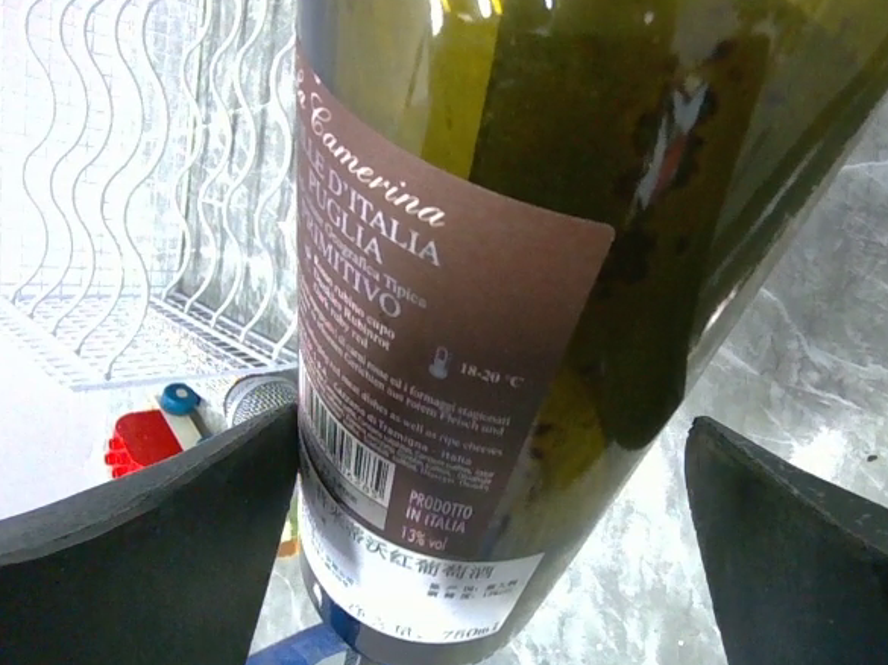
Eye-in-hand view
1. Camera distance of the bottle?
Around 6.4 cm.
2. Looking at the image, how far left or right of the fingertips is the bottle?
1.1 cm to the right.
